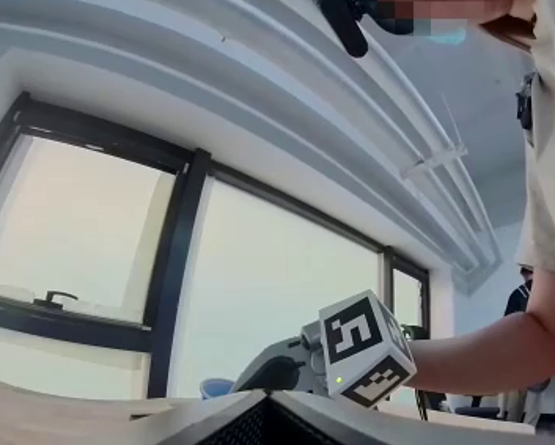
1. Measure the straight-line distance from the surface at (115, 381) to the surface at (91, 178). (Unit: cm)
84.9 cm
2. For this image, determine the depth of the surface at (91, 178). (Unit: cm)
88.5 cm
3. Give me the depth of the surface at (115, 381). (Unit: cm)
66.3 cm
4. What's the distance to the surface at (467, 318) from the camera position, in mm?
2280 mm
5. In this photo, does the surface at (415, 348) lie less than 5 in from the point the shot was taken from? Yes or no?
no
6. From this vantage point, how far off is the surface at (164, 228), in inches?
38.1 in
